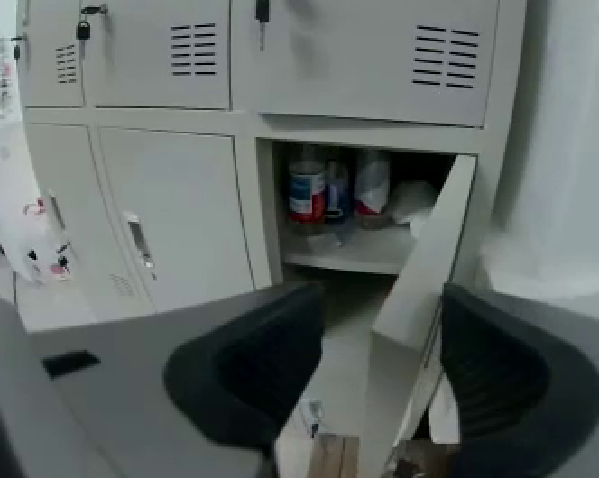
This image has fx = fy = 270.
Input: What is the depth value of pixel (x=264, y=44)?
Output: 23.7 cm
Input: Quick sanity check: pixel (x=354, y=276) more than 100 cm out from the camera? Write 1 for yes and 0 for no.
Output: 0
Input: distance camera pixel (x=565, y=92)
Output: 15.6 cm
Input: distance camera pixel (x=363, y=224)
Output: 50.6 cm
